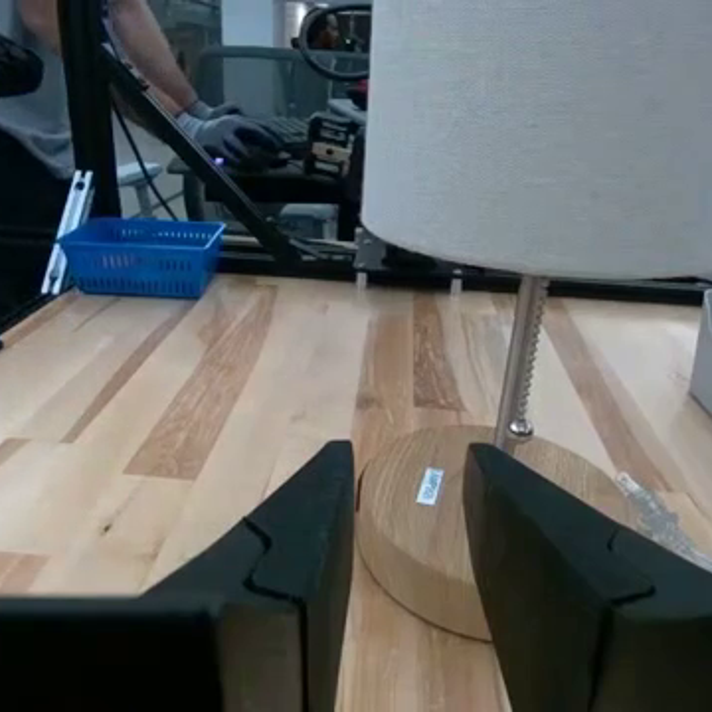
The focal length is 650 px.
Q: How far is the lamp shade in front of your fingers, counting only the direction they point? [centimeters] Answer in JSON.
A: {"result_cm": 11.1}
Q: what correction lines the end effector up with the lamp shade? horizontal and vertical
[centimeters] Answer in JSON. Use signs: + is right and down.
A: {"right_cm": 5.7, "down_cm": -5.6}
